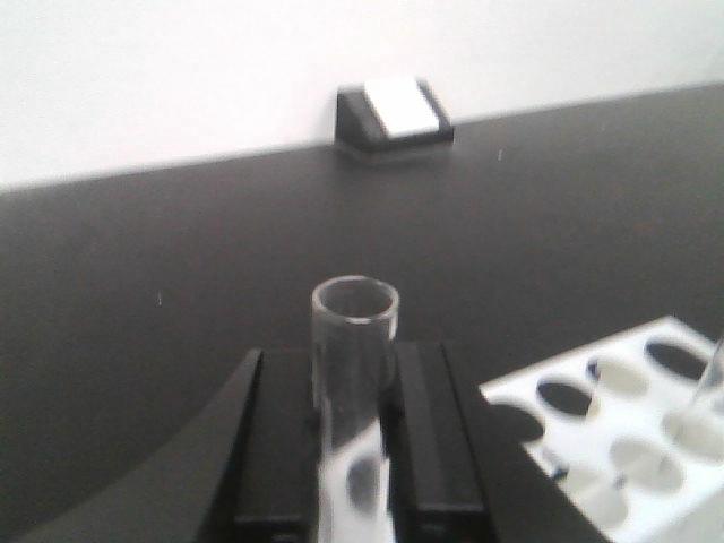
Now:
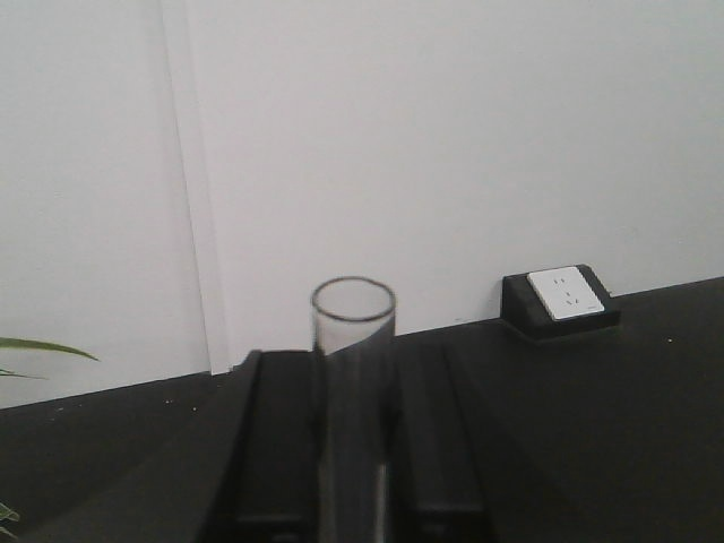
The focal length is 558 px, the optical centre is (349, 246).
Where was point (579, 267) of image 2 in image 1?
[417, 79]
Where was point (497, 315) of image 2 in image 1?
[331, 133]
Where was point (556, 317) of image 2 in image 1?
[392, 135]
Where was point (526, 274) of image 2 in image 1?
[362, 86]
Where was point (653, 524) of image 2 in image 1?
[486, 302]
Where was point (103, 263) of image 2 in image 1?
out of view
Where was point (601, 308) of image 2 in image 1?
[436, 126]
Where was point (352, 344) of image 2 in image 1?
moved
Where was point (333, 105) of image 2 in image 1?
out of view
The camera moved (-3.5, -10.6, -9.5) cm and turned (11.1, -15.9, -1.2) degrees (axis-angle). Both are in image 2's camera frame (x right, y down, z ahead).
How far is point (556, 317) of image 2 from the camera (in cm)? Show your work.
Match in image 1: (392, 135)
Lens distortion: small
With the camera's turn undone = (392, 135) rotated by (-11.1, 15.9, 1.2) degrees = (555, 244)
Parallax in y = 244 - 317 = -73 px
Pixels from centre = 244 - 246 = -2 px
Depth = (focal length * move down - pixels from centre * move ahead) / parallax = (558 * (-10.6) - (-2) * (-9.5)) / (-73) = (-5914.8 - 19) / (-73) = -5933.8 / (-73) = 81.3 cm
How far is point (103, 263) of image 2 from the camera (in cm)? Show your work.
Match in image 1: out of view, so can't triangulate
Estimated depth ≈ 67.4 cm
